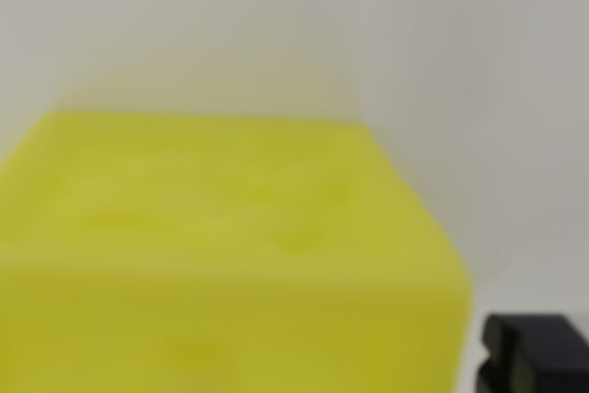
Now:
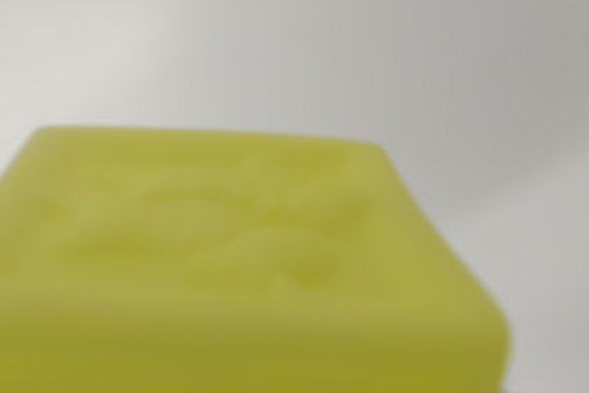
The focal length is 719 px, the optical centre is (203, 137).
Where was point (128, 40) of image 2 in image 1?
hidden
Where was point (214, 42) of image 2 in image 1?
hidden
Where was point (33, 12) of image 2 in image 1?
out of view
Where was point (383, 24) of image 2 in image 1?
out of view
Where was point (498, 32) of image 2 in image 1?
out of view
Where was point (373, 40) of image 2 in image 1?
out of view
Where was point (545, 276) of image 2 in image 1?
out of view
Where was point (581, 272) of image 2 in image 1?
out of view
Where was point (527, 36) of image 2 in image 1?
out of view
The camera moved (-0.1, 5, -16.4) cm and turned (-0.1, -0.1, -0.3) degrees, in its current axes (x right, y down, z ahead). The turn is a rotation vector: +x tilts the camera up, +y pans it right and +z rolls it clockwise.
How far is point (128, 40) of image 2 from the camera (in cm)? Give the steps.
Same point in image 1: hidden, so can't triangulate
Depth by eye ≈ 28.7 cm
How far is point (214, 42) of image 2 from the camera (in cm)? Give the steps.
Same point in image 1: hidden, so can't triangulate
Depth by eye ≈ 28.7 cm
